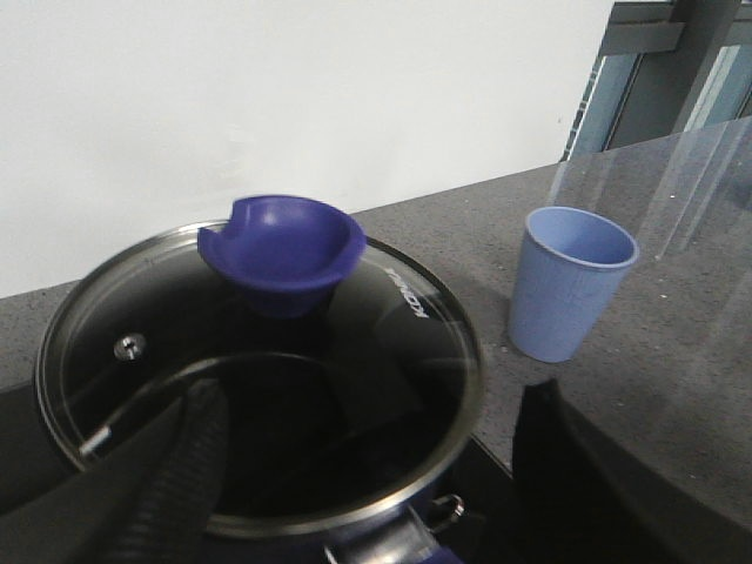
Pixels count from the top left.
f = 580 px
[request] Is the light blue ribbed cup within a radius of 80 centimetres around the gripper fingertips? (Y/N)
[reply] Y.
